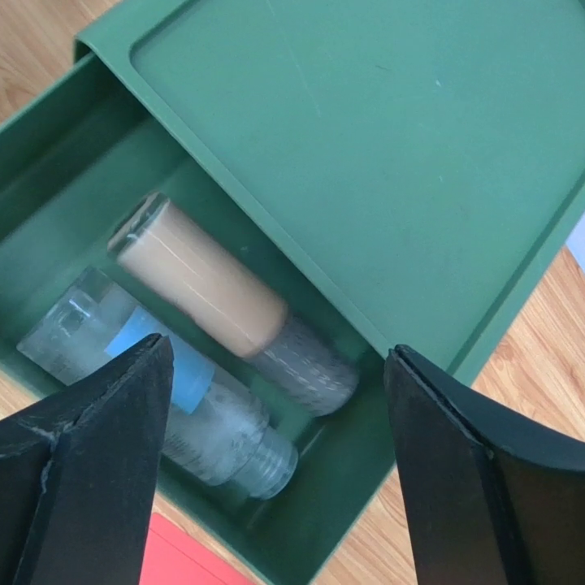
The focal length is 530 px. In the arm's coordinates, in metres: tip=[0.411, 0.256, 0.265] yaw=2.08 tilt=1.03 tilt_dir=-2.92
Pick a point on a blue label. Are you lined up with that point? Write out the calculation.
Blue label: at (193, 380)
Spot straight below the gripper: (237, 348)
Offset right in the image ≈ -0.006 m
Offset up in the image ≈ -0.014 m
Image right, in the arm's axes = (cos(yaw), sin(yaw)) = (cos(2.08), sin(2.08)) = (-0.487, 0.873)
Image up, in the arm's axes = (-sin(yaw), cos(yaw)) = (-0.873, -0.487)
Move = offset right · image right + offset up · image up = -0.006 · (-0.487, 0.873) + (-0.014) · (-0.873, -0.487) = (0.015, 0.002) m
New position = tip + move = (0.411, 0.256) + (0.015, 0.002) = (0.426, 0.258) m
Distance to move = √(0.015² + 0.002²) = 0.015 m
Lined up (within 0.02 m)? 0.015 < 0.02, so yes
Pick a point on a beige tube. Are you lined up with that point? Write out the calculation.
Beige tube: at (214, 286)
Spot straight below the gripper: (237, 348)
Offset right in the image ≈ -0.001 m
Offset up in the image ≈ 0.022 m
Image right, in the arm's axes = (cos(yaw), sin(yaw)) = (cos(2.08), sin(2.08)) = (-0.487, 0.873)
Image up, in the arm's axes = (-sin(yaw), cos(yaw)) = (-0.873, -0.487)
Move = offset right · image right + offset up · image up = -0.001 · (-0.487, 0.873) + 0.022 · (-0.873, -0.487) = (-0.019, -0.012) m
New position = tip + move = (0.411, 0.256) + (-0.019, -0.012) = (0.392, 0.244) m
Distance to move = √((-0.019)² + (-0.012)²) = 0.022 m
Lined up (within 0.02 m)? 0.022 ≥ 0.02, so no
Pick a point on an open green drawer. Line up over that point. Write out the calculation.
Open green drawer: at (2, 231)
Spot straight below the gripper: (237, 348)
Offset right in the image ≈ -0.077 m
Offset up in the image ≈ 0.045 m
Image right, in the arm's axes = (cos(yaw), sin(yaw)) = (cos(2.08), sin(2.08)) = (-0.487, 0.873)
Image up, in the arm's axes = (-sin(yaw), cos(yaw)) = (-0.873, -0.487)
Move = offset right · image right + offset up · image up = -0.077 · (-0.487, 0.873) + 0.045 · (-0.873, -0.487) = (-0.002, -0.089) m
New position = tip + move = (0.411, 0.256) + (-0.002, -0.089) = (0.409, 0.167) m
Distance to move = √((-0.002)² + (-0.089)²) = 0.089 m
Lined up before the move (within 0.02 m)? 0.089 ≥ 0.02, so no
